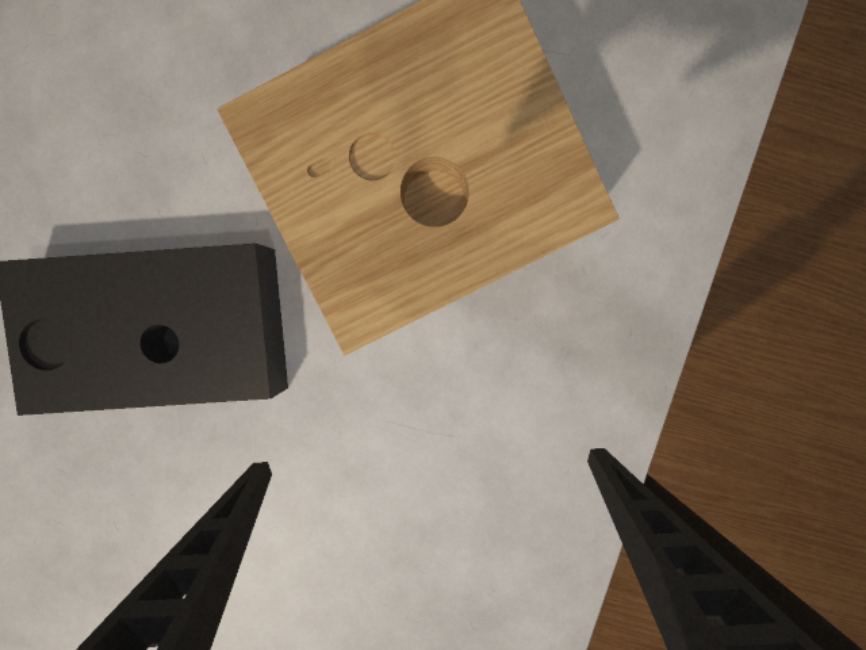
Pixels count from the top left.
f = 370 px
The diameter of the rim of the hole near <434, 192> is 4 centimeters.
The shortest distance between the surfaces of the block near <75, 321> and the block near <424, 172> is 3 centimeters.
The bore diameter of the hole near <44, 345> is 4 centimeters.
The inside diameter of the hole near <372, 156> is 3 centimeters.
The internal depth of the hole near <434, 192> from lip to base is 3 centimeters.
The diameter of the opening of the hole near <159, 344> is 3 centimeters.
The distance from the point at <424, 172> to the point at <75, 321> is 28 centimeters.
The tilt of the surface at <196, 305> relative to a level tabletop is 0°.
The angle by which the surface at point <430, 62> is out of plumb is 90°.
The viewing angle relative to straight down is 4°.
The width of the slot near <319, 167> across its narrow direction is 1 centimeter.
